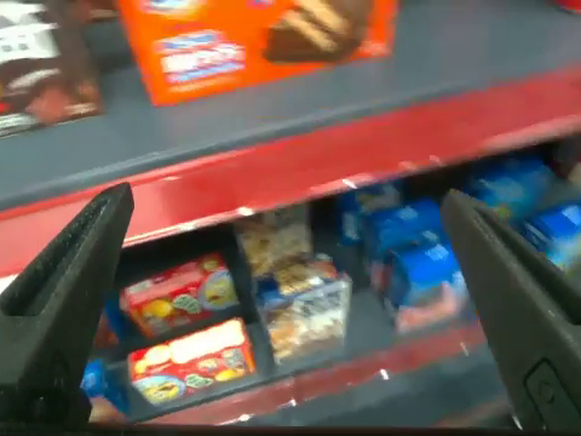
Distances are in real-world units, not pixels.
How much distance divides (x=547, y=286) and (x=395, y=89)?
21.4 cm

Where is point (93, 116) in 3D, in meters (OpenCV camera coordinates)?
(-0.141, -0.073, 0.277)

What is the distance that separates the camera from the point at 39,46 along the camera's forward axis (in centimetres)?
23.2

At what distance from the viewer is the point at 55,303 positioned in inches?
2.97

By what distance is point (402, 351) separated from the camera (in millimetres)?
617

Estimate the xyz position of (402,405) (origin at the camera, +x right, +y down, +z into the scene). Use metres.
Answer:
(0.181, 0.304, 0.659)

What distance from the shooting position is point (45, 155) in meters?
0.250

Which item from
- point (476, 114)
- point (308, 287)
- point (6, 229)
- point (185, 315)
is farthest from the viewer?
point (185, 315)

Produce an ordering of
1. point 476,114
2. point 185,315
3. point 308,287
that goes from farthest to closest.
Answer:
1. point 185,315
2. point 308,287
3. point 476,114

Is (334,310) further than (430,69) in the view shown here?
Yes

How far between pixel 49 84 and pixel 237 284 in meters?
0.441

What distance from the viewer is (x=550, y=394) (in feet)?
0.267

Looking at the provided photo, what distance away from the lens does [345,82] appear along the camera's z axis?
11.30 inches

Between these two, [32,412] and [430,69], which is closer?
[32,412]

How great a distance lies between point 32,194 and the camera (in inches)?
8.98

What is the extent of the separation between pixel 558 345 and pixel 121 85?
318mm

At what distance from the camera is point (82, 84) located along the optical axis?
258mm

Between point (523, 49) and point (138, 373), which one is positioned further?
point (138, 373)

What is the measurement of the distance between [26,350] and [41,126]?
10.08 inches

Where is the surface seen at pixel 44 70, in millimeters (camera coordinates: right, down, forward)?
(-157, -94, 242)

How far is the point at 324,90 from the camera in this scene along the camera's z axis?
282 mm

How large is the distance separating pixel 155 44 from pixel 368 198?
0.439 metres

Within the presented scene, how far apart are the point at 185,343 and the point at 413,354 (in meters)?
0.346
